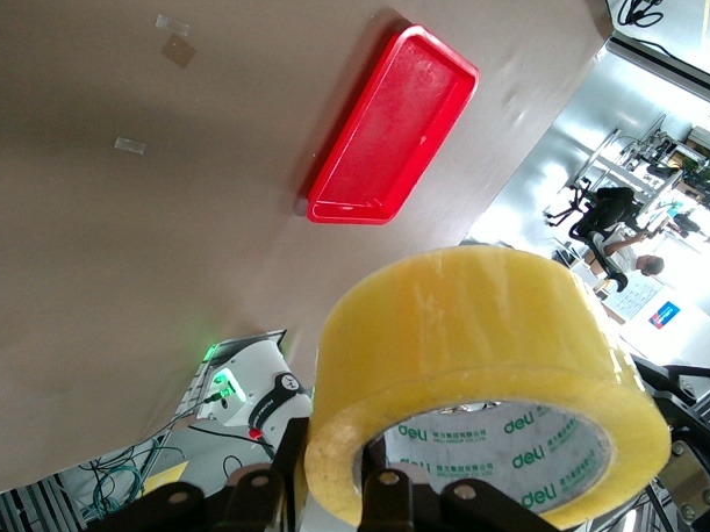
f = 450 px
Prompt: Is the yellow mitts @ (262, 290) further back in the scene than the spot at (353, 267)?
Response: The camera can't see the yellow mitts from here.

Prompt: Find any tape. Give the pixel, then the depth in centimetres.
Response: (479, 328), 12 cm

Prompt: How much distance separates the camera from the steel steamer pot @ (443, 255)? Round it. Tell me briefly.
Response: The camera can't see the steel steamer pot from here.

